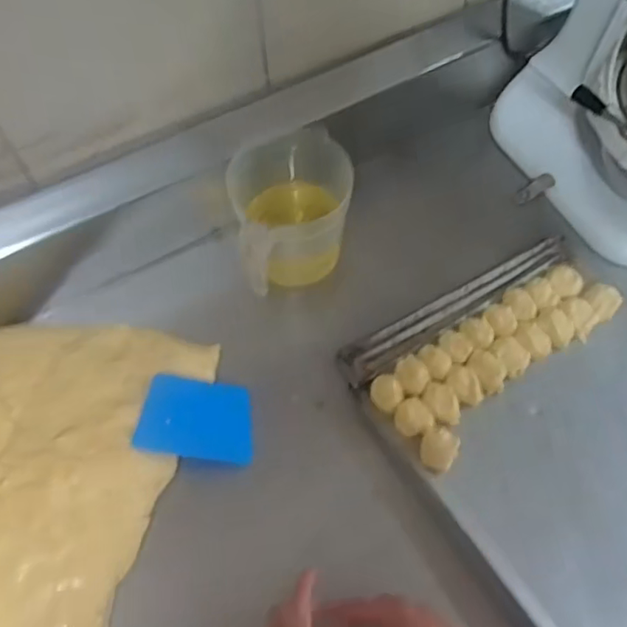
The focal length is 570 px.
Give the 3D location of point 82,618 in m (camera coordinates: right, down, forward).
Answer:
(-0.220, 0.291, 0.542)

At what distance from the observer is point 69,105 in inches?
23.16

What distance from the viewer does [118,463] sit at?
1.932ft

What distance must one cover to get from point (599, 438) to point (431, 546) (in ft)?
0.699

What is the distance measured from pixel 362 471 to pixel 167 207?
416mm

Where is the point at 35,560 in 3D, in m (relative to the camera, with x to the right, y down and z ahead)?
(-0.266, 0.236, 0.543)

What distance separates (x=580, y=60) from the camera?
2.458ft

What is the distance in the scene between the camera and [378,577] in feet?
1.906

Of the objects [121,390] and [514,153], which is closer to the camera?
[121,390]

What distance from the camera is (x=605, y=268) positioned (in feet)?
2.391

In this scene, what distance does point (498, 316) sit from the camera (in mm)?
661

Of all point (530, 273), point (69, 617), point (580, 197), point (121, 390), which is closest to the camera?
point (69, 617)

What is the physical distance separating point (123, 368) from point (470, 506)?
0.404 metres

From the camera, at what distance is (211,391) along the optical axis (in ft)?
2.165

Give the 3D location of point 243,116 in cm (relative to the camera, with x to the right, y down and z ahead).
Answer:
(-8.6, -24.2, 69.6)

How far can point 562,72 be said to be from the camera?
78.6cm

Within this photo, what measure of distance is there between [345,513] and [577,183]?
0.570 m

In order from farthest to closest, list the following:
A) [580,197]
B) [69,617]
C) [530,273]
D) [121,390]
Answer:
[580,197], [530,273], [121,390], [69,617]

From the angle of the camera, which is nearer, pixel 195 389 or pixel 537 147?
pixel 195 389

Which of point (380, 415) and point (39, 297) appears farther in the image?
point (39, 297)

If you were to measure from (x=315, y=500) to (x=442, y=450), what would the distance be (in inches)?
5.99

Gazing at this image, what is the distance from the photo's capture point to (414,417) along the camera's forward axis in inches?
23.73

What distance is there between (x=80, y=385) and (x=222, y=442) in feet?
0.558
